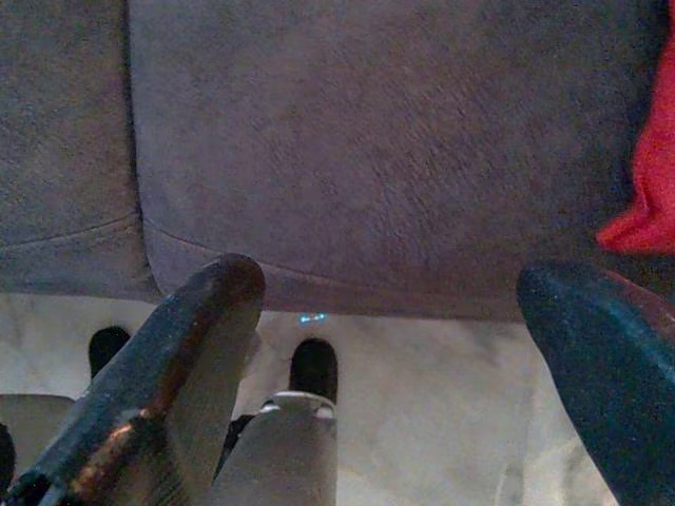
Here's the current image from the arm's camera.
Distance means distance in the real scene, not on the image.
1. Quick check: how far is point (666, 207) from point (632, 464)? No need to be exact. Spell it out.
fourteen centimetres
2. Quick check: how far is point (147, 439) from point (641, 450)? No need to be exact. Spell it out.
seven centimetres
3. Quick check: how far is point (548, 155) from point (535, 18)? No need to be exact. Spell it out.
six centimetres
